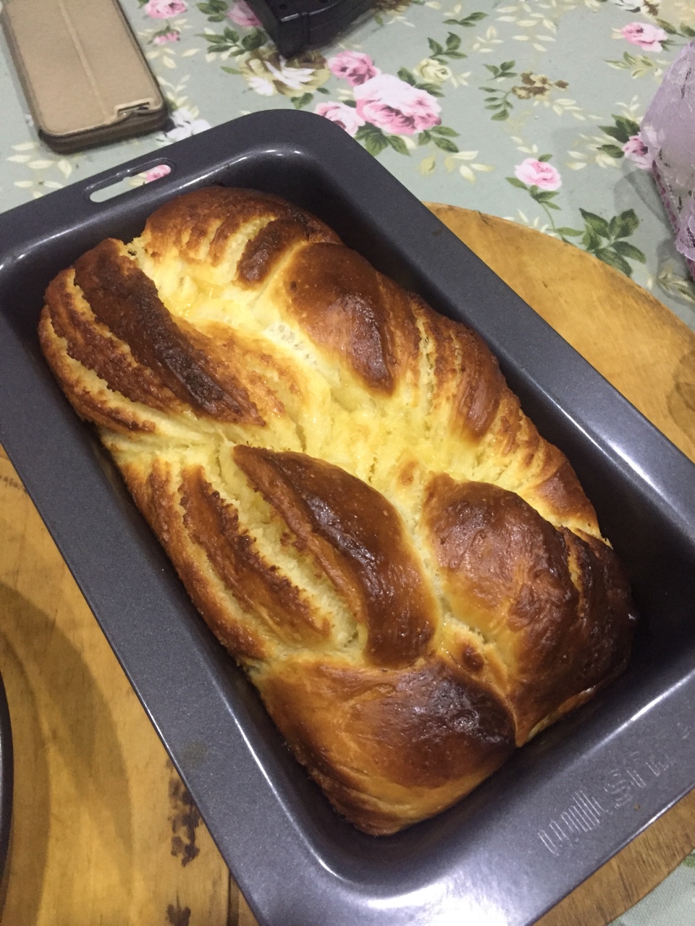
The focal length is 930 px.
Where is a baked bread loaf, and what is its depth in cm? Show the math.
Location: (341, 498)
Opposite edges: (142, 238), (526, 738)
Size in the image = √((526 − 142)² + (738 − 238)²) = 630 px
Actual size ≈ 19.0 cm
Distance = focal length × actual size / size in the image = 930 × 19.0 / 630 = 28.0 cm
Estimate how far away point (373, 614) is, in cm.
26.1
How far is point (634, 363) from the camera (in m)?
0.354
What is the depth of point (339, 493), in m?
0.268
